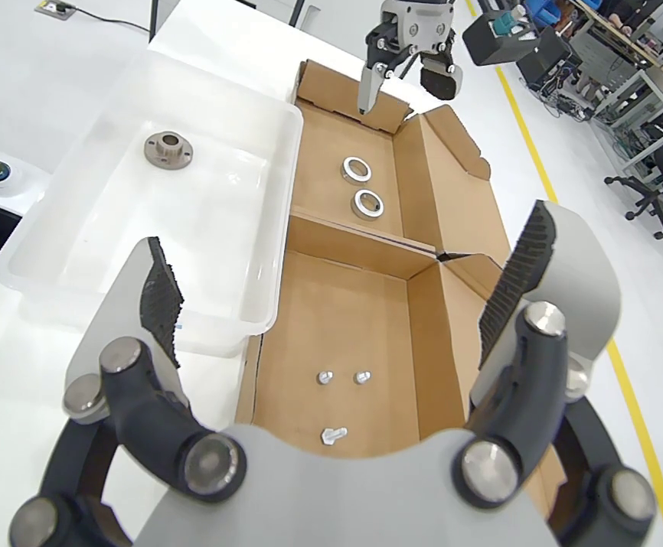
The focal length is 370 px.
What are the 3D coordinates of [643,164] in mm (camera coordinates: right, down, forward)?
(3093, -1053, 3246)

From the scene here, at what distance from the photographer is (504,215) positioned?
2.038 m

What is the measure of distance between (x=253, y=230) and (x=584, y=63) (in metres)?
4.426

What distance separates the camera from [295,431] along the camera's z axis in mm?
381

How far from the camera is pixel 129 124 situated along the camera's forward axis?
1.395 ft

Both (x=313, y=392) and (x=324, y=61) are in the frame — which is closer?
(x=313, y=392)

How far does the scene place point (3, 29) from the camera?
1194 mm

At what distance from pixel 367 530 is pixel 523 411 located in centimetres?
3.4

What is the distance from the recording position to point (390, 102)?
2.053 ft

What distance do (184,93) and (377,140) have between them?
1.113 ft

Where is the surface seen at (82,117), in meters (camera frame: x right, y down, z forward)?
(-0.817, -0.503, 1.165)

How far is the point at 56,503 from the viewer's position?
7.0cm

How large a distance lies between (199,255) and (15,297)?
157 mm

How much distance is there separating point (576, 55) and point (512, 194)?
205.9cm

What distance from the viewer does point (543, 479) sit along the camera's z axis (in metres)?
0.479

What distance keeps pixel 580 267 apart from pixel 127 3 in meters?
2.063

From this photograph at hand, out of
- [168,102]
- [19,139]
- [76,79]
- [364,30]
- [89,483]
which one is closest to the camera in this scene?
[89,483]

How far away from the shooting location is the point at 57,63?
1214mm

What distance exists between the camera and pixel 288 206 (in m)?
0.380

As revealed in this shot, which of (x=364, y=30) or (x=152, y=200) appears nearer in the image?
(x=152, y=200)

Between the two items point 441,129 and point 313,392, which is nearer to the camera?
point 313,392

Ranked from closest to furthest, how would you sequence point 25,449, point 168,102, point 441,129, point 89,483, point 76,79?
point 89,483, point 25,449, point 168,102, point 441,129, point 76,79

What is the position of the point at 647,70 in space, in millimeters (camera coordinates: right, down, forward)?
(3129, -1983, 3061)
